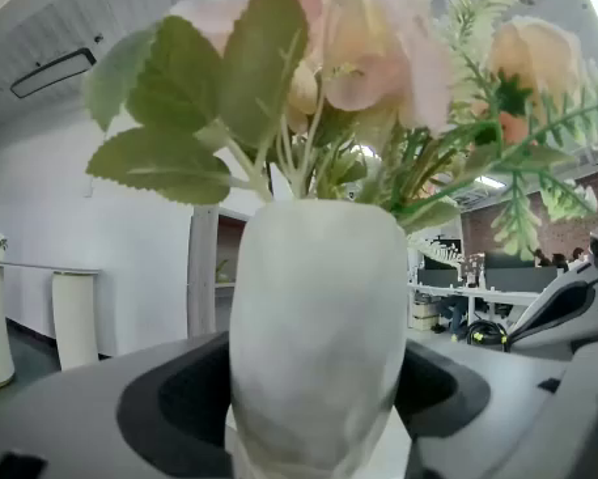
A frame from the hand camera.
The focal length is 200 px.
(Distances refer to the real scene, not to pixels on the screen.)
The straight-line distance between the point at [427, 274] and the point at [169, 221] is 3.5 m.
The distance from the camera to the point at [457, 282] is 2.3 m.
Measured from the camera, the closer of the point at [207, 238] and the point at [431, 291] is the point at [207, 238].
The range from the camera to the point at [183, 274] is 0.6 m.
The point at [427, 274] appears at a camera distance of 2.9 m.
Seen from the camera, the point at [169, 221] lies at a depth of 0.6 m.
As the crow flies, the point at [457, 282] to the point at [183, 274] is 3.2 m.
